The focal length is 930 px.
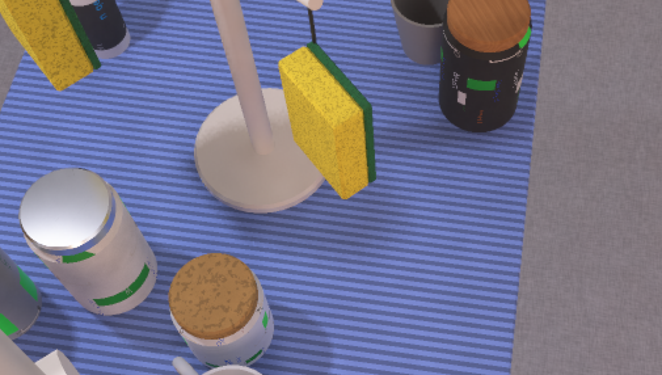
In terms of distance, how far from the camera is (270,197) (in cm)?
87.9

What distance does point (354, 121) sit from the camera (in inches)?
22.26

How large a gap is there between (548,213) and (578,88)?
0.308 metres

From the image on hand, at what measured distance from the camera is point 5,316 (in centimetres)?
80.5

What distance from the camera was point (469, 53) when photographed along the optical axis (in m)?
0.799

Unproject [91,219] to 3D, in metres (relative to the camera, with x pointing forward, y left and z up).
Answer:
(0.734, 0.184, -0.025)

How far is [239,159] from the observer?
0.901m

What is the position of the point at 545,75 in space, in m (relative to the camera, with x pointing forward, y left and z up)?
(1.978, -0.462, 0.241)

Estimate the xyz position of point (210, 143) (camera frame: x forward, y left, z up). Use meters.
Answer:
(0.911, 0.116, 0.042)

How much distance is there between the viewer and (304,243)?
34.26 inches

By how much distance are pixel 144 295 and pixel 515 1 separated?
41.8 centimetres

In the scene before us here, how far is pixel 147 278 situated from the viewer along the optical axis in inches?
32.91

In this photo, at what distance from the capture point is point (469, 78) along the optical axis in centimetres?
82.7

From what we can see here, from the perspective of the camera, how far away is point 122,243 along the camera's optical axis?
766 mm
